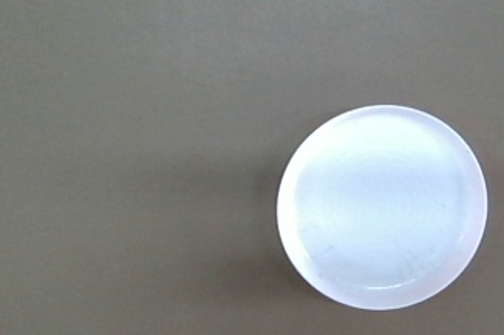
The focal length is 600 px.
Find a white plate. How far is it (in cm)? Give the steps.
Position in the image: (381, 204)
Endpoints: (277, 207), (486, 207)
Apparent size = 486 - 277 = 209 px
True size: about 18.4 cm
Distance from the camera = focal length * true size / apparent size = 600 * 18.4 / 209 = 52.8 cm
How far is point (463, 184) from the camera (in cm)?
53.0
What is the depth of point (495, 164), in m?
0.536
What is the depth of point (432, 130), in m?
0.517
